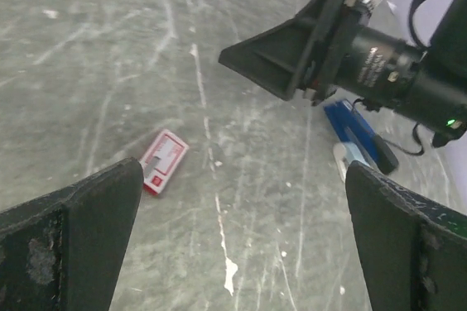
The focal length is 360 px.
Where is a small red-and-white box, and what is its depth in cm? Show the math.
Pixel: (161, 160)
Edge pixels: (145, 153), (174, 170)
Apparent size = √((174 - 145)² + (170 - 153)²) = 34 px
Real size ≈ 3.7 cm
Depth = focal length · real size / apparent size = 360 · 3.7 / 34 = 39.2 cm
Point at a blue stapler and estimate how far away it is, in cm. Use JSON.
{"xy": [356, 135], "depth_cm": 59.1}
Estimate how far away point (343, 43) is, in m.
0.275
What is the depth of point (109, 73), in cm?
41.6
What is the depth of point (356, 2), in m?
0.263
